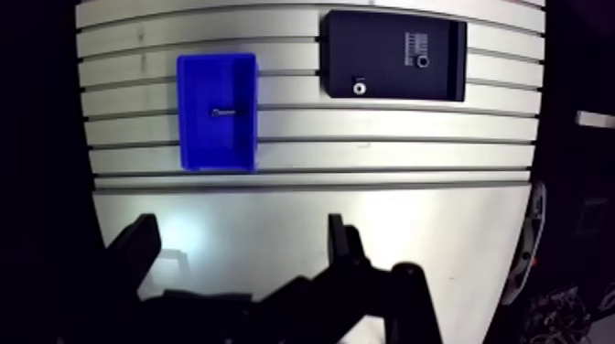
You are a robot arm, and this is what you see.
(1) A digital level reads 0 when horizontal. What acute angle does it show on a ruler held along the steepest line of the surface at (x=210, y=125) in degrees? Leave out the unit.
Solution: 3
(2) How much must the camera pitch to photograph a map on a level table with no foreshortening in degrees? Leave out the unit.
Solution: 17
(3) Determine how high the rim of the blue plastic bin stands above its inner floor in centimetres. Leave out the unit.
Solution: 7.1
